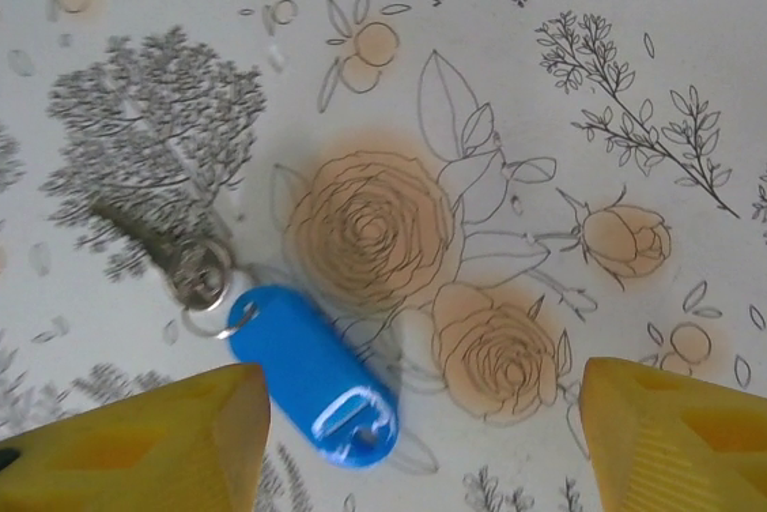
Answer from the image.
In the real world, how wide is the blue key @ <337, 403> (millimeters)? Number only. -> 20
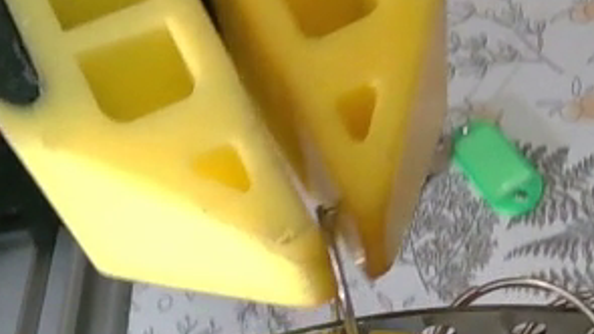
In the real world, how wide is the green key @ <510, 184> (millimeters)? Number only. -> 22
